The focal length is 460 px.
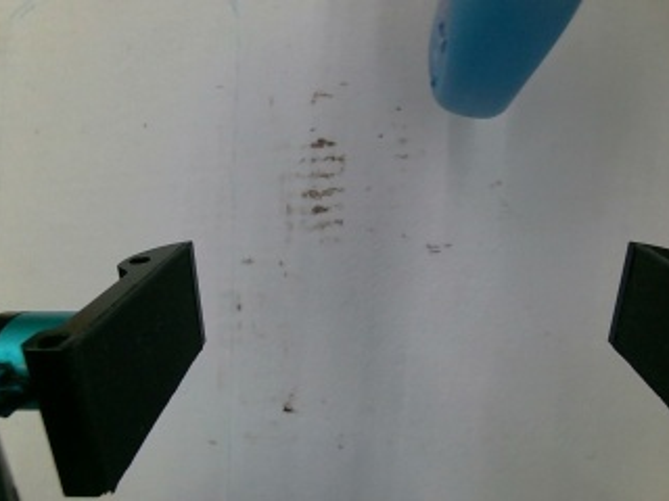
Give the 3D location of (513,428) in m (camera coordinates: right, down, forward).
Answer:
(0.115, 0.115, 0.282)

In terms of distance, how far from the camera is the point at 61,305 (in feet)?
1.097

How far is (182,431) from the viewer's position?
0.316m

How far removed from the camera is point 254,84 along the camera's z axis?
0.320m

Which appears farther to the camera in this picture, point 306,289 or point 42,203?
point 42,203

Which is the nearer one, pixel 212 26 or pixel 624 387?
pixel 624 387

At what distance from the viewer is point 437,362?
29.2 centimetres

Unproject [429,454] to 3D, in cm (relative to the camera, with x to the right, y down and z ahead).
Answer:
(6.2, 13.2, 29.0)

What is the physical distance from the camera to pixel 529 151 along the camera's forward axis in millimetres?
289

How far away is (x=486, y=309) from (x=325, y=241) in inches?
4.53

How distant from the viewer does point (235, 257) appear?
0.316m

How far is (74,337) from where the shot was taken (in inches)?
2.65

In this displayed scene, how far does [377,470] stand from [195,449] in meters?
0.124

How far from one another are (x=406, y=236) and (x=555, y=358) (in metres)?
0.123

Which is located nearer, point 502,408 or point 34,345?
point 34,345

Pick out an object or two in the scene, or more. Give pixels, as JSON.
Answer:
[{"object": "bottle", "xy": [492, 51]}]

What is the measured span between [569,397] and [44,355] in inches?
11.64

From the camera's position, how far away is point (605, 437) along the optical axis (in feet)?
0.896
